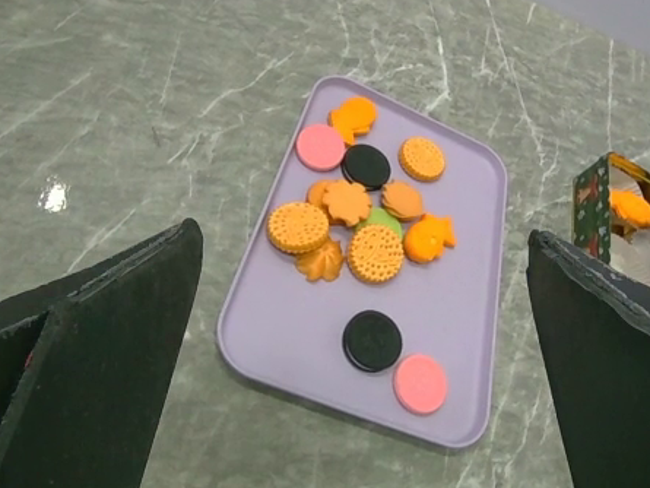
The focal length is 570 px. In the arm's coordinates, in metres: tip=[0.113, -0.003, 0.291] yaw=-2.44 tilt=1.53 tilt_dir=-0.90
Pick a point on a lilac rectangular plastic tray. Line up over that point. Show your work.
Lilac rectangular plastic tray: pixel (281, 322)
Where the gripper would land: (179, 442)
Error right in the picture ≈ 0.054 m
Error up in the picture ≈ 0.088 m
Picture right, in the arm's axes = (cos(yaw), sin(yaw)) = (cos(-2.44), sin(-2.44)) = (-0.764, -0.645)
Picture up, in the arm's axes = (-sin(yaw), cos(yaw)) = (0.645, -0.764)
Move = error right × picture right + error up × picture up = 0.054 × (-0.764, -0.645) + 0.088 × (0.645, -0.764) = (0.016, -0.102) m
Goal = tip + move = (0.113, -0.003) + (0.016, -0.102) = (0.129, -0.105) m
Length of the move = √(0.016² + (-0.102)²) = 0.103 m
Already lined up (within 0.02 m)? 0.103 ≥ 0.02, so no
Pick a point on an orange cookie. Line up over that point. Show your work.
Orange cookie: pixel (376, 249)
Where the gripper would land: (179, 442)
Error right in the picture ≈ 0.121 m
Error up in the picture ≈ 0.156 m
Picture right, in the arm's axes = (cos(yaw), sin(yaw)) = (cos(-2.44), sin(-2.44)) = (-0.764, -0.645)
Picture up, in the arm's axes = (-sin(yaw), cos(yaw)) = (0.645, -0.764)
Move = error right × picture right + error up × picture up = 0.121 × (-0.764, -0.645) + 0.156 × (0.645, -0.764) = (0.008, -0.197) m
Goal = tip + move = (0.113, -0.003) + (0.008, -0.197) = (0.121, -0.200) m
Length of the move = √(0.008² + (-0.197)²) = 0.197 m
Already lined up (within 0.02 m)? 0.197 ≥ 0.02, so no
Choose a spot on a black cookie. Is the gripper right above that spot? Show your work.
Black cookie: pixel (373, 342)
Where the gripper would land: (179, 442)
Error right in the picture ≈ 0.124 m
Error up in the picture ≈ 0.080 m
Picture right, in the arm's axes = (cos(yaw), sin(yaw)) = (cos(-2.44), sin(-2.44)) = (-0.764, -0.645)
Picture up, in the arm's axes = (-sin(yaw), cos(yaw)) = (0.645, -0.764)
Move = error right × picture right + error up × picture up = 0.124 × (-0.764, -0.645) + 0.080 × (0.645, -0.764) = (-0.043, -0.141) m
Goal = tip + move = (0.113, -0.003) + (-0.043, -0.141) = (0.070, -0.144) m
Length of the move = √((-0.043)² + (-0.141)²) = 0.147 m
Lined up (within 0.02 m)? 0.147 ≥ 0.02, so no
